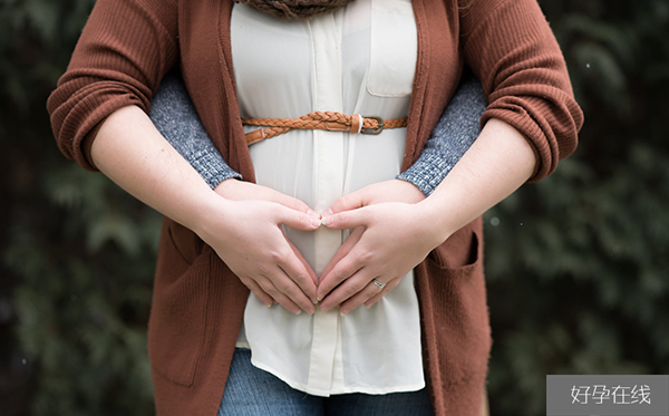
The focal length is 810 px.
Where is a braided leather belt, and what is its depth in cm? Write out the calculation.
Location: (321, 124)
Edge pixels: (242, 123), (406, 121)
Size in the image = sqrt((406 - 242)**2 + (123 - 121)**2) = 164 px
Actual size ~ 19.1 cm
Depth = focal length * actual size / size in the image = 810 * 19.1 / 164 = 94.3 cm
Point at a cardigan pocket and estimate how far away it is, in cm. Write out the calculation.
Location: (178, 303)
Edge pixels: (174, 381), (181, 225)
Size in the image = sqrt((181 - 174)**2 + (381 - 225)**2) = 156 px
Actual size ~ 19.4 cm
Depth = focal length * actual size / size in the image = 810 * 19.4 / 156 = 100.7 cm
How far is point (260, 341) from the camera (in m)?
0.936
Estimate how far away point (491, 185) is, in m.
0.916
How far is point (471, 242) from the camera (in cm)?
104.3
